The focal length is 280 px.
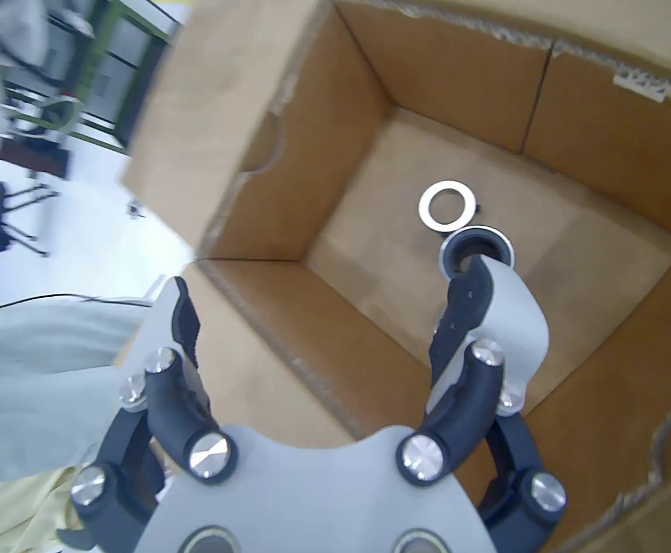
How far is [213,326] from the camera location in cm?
21.4

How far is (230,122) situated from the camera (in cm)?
20.7

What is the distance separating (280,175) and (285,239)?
0.082 m

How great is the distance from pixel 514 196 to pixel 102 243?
7.849 ft

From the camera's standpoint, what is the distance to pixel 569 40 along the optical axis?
0.361 feet

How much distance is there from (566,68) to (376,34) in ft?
0.423

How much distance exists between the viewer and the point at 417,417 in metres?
0.220

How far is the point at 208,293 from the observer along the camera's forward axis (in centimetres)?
22.2

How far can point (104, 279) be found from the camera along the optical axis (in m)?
1.799

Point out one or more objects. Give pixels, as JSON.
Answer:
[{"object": "flat white ring", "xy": [446, 206]}]

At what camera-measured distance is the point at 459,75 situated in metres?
0.181

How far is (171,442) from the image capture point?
0.206 ft

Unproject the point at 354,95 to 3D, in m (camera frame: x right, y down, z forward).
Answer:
(0.017, -0.168, 0.248)

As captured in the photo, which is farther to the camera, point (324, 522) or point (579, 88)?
point (579, 88)

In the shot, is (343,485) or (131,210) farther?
(131,210)

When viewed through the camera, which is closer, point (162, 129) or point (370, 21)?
point (370, 21)

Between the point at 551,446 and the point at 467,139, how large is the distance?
0.267 meters

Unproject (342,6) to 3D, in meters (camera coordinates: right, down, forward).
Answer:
(0.005, -0.185, 0.173)
